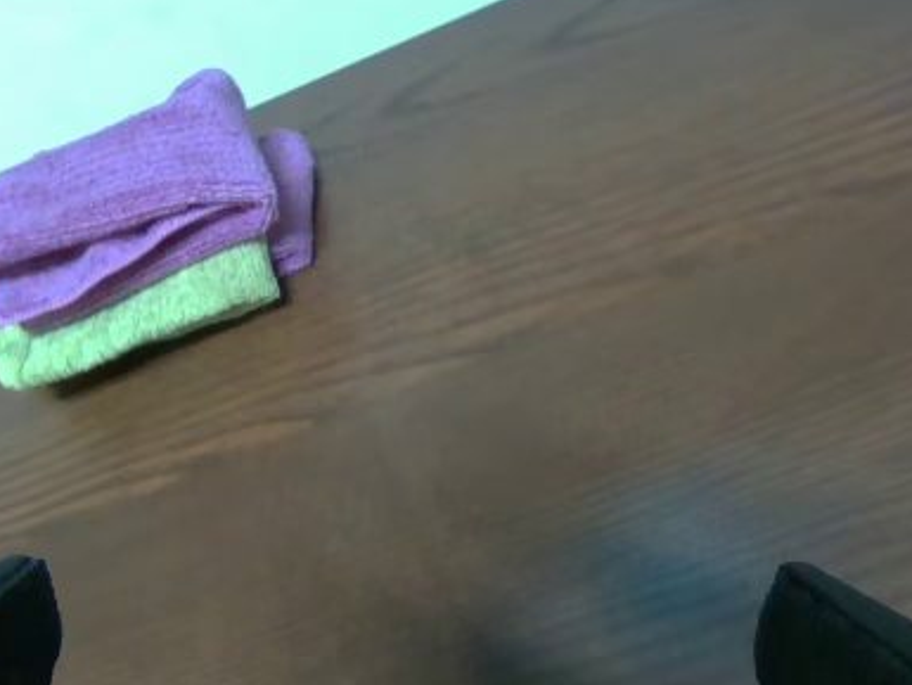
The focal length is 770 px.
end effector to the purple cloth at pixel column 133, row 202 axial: 272 mm
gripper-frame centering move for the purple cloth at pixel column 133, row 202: left by 123 mm, down by 33 mm
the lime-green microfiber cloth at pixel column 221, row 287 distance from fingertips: 299 mm
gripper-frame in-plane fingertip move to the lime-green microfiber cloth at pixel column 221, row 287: left by 87 mm, down by 77 mm
